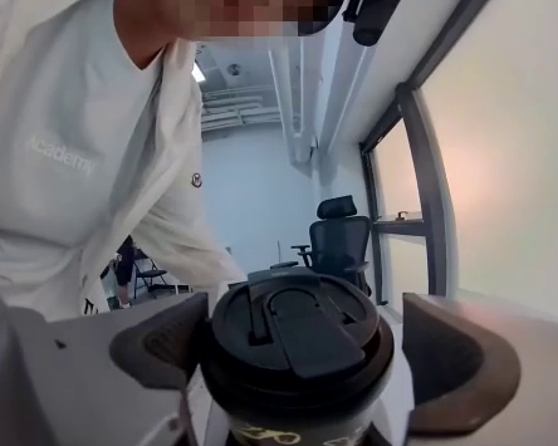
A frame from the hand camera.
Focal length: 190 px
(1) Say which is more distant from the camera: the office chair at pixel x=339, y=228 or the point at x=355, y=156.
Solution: I think the point at x=355, y=156.
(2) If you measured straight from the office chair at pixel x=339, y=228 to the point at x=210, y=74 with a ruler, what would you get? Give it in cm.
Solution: Estimated: 253.9cm.
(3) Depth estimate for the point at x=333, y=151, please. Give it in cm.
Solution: Around 208.7cm.
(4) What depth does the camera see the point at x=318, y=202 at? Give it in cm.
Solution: Its depth is about 253.9cm.
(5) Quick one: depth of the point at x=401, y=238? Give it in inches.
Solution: About 52.2in from the camera.
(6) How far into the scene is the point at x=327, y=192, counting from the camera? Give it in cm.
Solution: I'd estimate 250.7cm.
